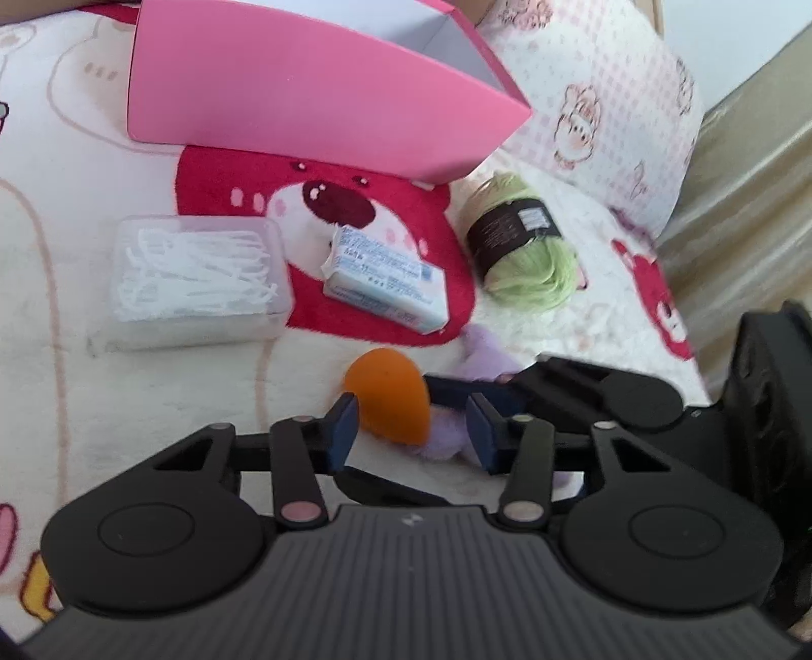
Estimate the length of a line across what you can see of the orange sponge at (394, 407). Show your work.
Real size ≈ 5.1 cm
Opposite edges: (369, 352), (411, 444)
Size in pixels = √((411 − 369)² + (444 − 352)²) = 101 px
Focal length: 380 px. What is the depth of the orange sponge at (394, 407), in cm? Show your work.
Depth = focal length × real size / size in pixels = 380 × 5.1 / 101 = 19.2 cm
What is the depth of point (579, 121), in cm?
45.9
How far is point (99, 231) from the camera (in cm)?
14.7
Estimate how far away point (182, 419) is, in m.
0.14
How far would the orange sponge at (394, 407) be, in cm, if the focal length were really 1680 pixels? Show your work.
Depth = focal length × real size / size in pixels = 1680 × 5.1 / 101 = 84.8 cm
